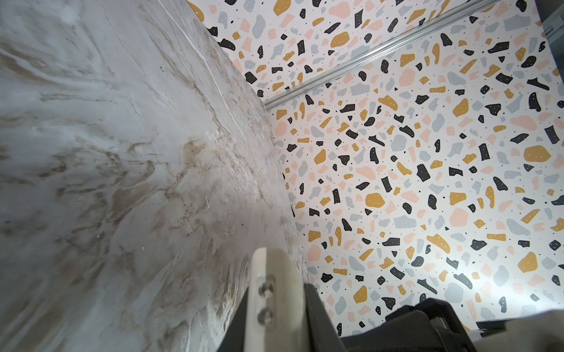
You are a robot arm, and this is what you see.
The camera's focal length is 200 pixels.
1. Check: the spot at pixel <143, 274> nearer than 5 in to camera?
no
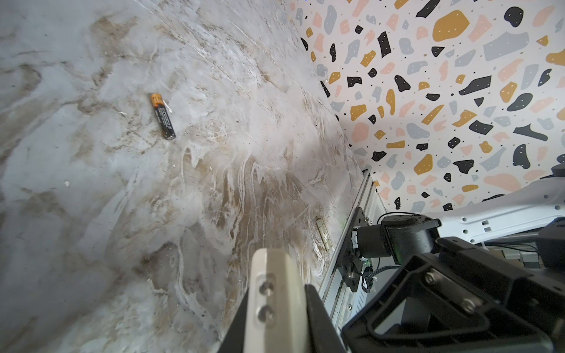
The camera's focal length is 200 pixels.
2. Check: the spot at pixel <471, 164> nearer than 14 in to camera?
no
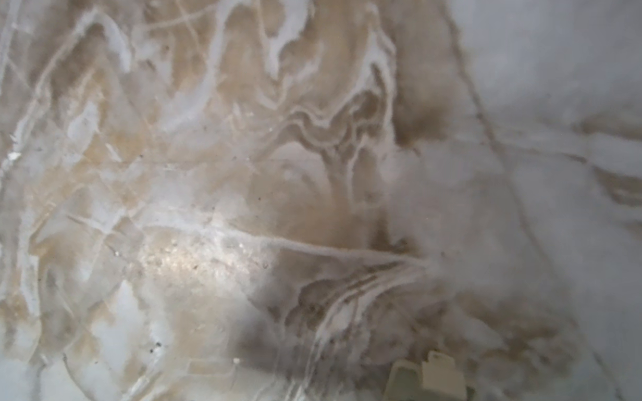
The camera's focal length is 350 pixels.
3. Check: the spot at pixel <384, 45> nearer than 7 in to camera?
yes
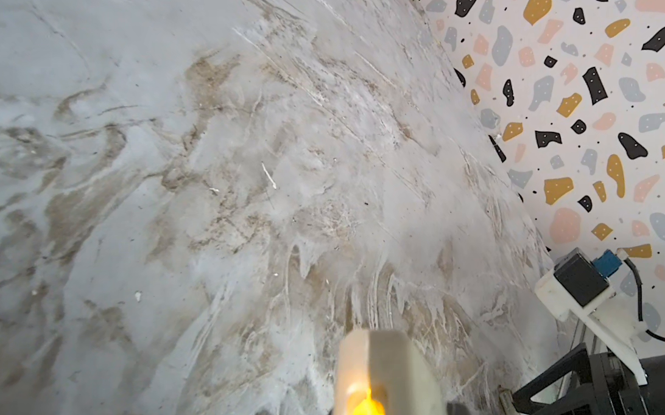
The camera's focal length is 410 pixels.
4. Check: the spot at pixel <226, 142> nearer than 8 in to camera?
no
